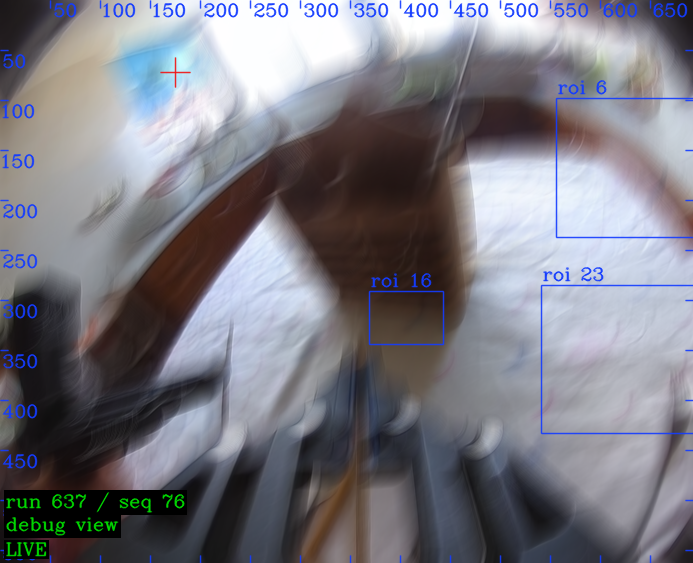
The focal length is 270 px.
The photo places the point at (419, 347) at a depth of 0.219m.
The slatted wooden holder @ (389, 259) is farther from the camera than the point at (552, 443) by 0.082m.
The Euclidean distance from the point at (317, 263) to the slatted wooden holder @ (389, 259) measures 0.079m.
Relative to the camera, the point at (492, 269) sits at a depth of 0.241m.
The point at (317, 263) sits 0.253m from the camera.
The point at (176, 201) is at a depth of 1.028m.
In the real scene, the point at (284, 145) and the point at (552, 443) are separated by 0.328m, point to point.
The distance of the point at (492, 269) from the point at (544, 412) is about 0.150m.
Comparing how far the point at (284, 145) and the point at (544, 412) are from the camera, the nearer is the point at (544, 412).
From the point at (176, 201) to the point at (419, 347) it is 1.318m.
